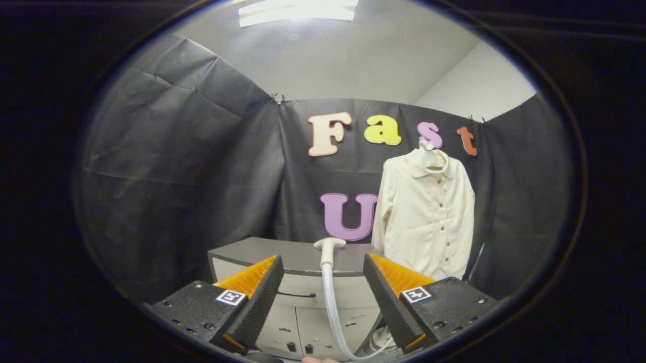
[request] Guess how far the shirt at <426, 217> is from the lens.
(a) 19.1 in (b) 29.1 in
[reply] a
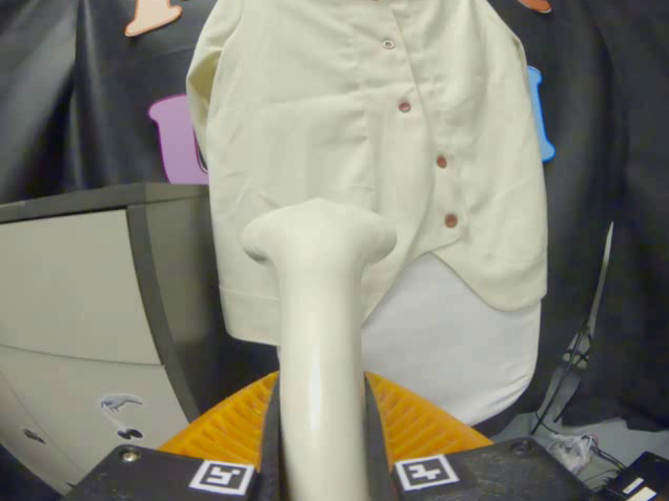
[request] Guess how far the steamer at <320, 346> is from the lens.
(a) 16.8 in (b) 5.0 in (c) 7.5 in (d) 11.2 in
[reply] b
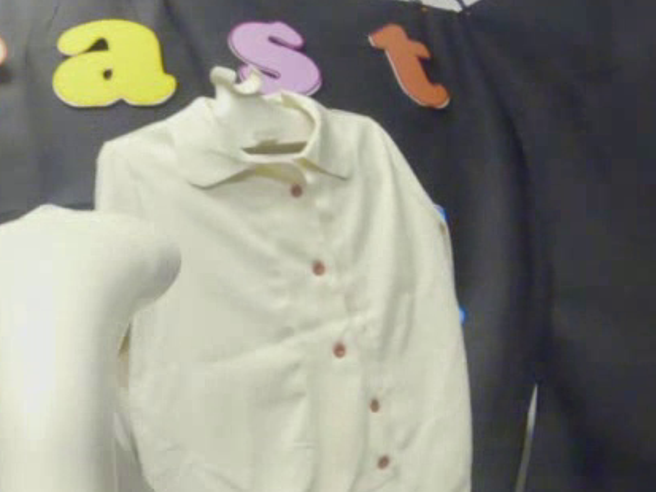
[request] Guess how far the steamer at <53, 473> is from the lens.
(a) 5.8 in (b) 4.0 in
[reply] b
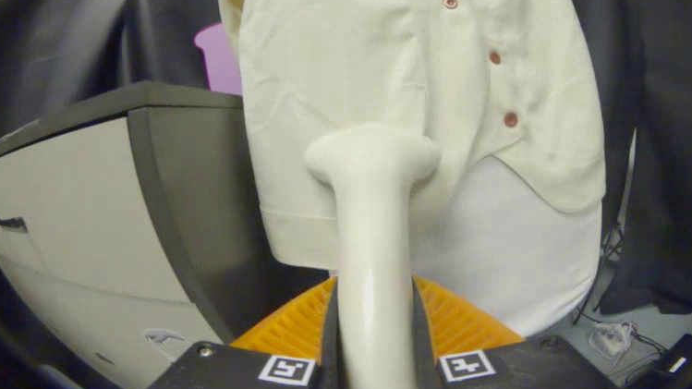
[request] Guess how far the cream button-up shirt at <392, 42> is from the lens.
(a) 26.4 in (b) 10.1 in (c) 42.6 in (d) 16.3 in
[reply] b
